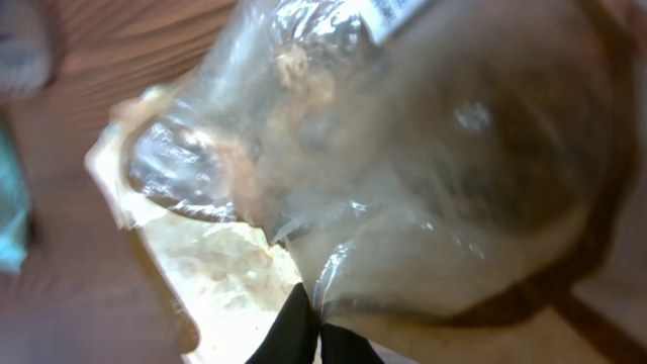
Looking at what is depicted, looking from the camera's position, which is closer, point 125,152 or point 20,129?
point 125,152

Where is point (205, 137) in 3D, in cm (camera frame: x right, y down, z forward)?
(-5.6, -2.1, 16.0)

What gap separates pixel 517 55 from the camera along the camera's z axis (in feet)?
0.327

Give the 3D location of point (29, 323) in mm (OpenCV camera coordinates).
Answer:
(-294, 144, 329)

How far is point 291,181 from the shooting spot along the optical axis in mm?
145

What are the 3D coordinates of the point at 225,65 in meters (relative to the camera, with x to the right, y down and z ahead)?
(-0.042, -0.052, 0.146)

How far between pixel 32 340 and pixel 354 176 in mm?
409

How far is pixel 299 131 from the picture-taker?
13.7cm

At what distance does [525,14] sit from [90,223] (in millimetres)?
278

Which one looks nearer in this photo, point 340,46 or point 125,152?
point 340,46

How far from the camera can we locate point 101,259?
23.9cm

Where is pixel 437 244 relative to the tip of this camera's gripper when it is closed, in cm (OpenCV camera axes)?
(4.5, -1.1, 3.0)

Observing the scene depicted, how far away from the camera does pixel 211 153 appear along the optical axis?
0.160 m

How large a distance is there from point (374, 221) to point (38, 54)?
0.228 metres

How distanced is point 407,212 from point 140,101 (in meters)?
0.154

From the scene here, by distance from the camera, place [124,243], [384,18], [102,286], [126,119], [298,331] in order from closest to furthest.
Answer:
1. [298,331]
2. [384,18]
3. [126,119]
4. [124,243]
5. [102,286]

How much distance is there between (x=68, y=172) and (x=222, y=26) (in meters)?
0.174

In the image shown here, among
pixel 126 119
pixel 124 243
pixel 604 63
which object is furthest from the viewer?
pixel 124 243

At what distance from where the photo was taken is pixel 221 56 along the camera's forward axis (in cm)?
14.7

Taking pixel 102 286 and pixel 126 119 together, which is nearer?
pixel 126 119

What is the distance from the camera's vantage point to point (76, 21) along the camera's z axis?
0.628 feet

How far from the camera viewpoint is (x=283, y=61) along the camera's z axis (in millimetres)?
134

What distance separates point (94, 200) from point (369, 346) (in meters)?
0.235

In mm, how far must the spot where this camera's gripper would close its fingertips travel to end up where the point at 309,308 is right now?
18

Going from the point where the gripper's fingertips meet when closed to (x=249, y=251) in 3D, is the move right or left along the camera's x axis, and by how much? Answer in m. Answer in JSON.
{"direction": "left", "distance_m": 0.035}

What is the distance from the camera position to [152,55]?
170mm

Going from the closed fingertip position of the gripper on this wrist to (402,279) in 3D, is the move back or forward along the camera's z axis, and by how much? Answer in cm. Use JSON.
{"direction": "forward", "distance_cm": 3.8}
